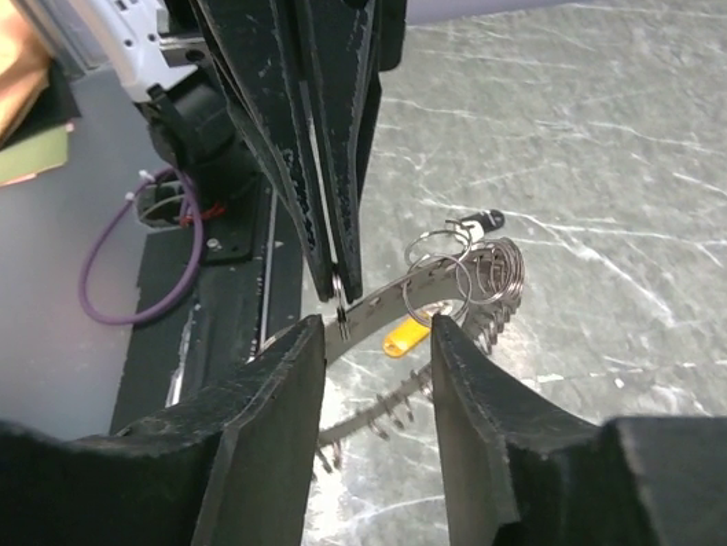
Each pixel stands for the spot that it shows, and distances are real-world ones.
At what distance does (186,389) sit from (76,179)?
1.074ft

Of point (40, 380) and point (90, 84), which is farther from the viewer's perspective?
point (90, 84)

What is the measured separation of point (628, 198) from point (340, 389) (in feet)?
1.053

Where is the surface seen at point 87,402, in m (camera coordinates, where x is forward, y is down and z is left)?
(0.475, 0.110, 0.235)

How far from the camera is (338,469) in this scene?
0.410 metres

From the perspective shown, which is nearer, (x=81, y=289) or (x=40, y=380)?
(x=40, y=380)

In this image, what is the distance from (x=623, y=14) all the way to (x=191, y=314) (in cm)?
62.1

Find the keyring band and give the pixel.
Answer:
(399, 295)

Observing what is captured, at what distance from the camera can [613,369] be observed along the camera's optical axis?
0.412 meters

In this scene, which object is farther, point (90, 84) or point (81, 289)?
point (90, 84)

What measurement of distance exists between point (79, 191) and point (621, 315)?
0.584 m

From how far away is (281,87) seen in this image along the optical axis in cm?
12.8

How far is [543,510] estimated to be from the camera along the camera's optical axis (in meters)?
0.045

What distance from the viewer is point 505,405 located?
83 millimetres

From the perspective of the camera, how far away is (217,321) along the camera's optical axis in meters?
0.498

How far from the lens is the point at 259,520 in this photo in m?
0.080

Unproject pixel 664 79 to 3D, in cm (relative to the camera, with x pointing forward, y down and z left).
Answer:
(57.5, -21.6, -33.6)

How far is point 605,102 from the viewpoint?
570mm
